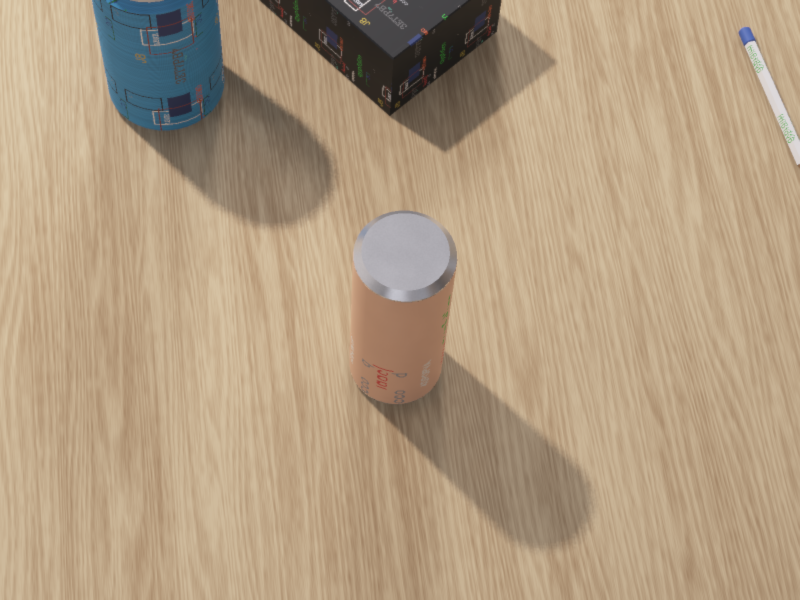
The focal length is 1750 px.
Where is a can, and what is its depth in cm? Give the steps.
Pixel: (400, 305)
Edge pixels: (351, 305), (449, 309)
Span in the image = √((449 − 351)² + (309 − 305)²) = 98 px
Physical span ≈ 5.1 cm
Distance = focal length × physical span / span in the image = 1750 × 5.1 / 98 = 91.1 cm
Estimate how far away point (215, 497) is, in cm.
96.1
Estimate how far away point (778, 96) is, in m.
1.091
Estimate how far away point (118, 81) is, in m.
1.033
